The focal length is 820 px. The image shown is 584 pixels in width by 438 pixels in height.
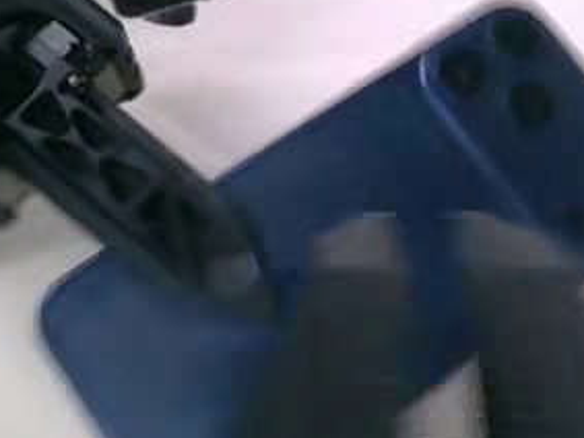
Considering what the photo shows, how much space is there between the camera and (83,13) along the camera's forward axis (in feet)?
0.62

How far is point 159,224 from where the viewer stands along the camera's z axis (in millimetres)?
172

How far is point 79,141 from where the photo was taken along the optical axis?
18.1 cm

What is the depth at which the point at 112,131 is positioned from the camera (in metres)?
0.18

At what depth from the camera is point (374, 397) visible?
0.07 meters

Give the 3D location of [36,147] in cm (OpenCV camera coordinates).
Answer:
(-5.5, -1.6, 18.1)

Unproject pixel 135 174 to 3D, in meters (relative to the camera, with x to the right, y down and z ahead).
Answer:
(-0.033, -0.010, 0.177)

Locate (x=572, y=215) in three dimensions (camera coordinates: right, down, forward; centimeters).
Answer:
(6.1, -0.1, 17.3)

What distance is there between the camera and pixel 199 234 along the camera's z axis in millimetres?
166

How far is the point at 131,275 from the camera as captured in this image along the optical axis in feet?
0.59

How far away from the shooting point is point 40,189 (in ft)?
0.60

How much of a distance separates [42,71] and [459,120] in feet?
0.30

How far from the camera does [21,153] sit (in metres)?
0.18
